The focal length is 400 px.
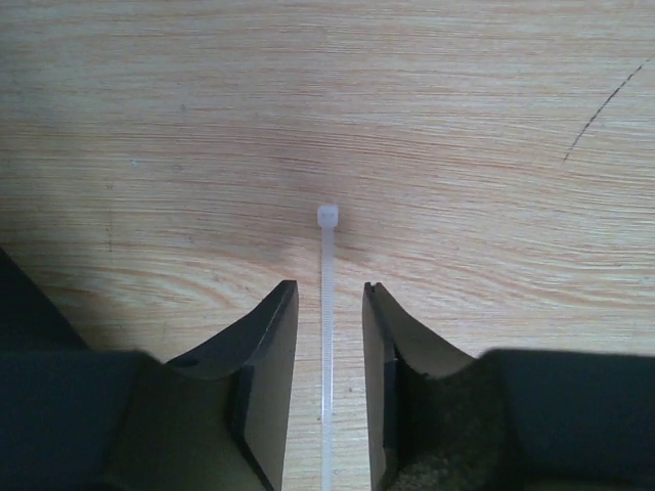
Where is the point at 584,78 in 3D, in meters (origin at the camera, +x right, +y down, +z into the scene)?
(0.095, -0.062, 0.146)

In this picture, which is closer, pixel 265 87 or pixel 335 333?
pixel 265 87

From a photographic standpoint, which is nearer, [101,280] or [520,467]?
[520,467]

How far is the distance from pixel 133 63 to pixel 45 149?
4.7cm

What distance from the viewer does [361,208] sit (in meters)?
0.158

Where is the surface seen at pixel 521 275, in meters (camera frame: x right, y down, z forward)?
(0.082, 0.012, 0.168)

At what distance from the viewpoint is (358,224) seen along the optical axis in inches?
6.28

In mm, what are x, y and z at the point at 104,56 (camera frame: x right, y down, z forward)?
(-78, -67, 139)

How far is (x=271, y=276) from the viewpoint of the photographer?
0.164 metres

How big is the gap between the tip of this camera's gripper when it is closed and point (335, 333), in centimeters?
3.2

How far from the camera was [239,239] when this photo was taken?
16.0 centimetres

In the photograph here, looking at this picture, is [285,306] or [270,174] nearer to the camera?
[285,306]

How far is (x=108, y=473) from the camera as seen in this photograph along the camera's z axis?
37 mm

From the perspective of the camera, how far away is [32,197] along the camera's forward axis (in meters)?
0.152

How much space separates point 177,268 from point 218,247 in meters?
0.019

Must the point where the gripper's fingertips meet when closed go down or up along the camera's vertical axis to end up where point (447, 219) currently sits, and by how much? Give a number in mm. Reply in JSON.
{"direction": "up", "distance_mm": 29}

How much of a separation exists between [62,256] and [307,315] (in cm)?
10.1

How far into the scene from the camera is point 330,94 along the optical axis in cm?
14.5

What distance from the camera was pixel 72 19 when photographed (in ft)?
0.444

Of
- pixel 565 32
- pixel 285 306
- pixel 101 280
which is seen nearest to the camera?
pixel 285 306

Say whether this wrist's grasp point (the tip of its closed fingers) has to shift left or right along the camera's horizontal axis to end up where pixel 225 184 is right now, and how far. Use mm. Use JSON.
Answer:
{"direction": "left", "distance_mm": 33}

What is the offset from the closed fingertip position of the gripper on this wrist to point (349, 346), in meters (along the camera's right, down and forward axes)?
(0.016, 0.026, 0.025)

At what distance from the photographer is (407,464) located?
7.5cm

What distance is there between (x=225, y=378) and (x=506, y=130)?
13.7 centimetres

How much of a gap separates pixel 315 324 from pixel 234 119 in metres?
0.089

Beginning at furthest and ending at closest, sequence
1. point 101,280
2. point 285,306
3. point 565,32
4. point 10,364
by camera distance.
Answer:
point 101,280, point 565,32, point 285,306, point 10,364

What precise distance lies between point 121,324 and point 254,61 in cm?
11.9
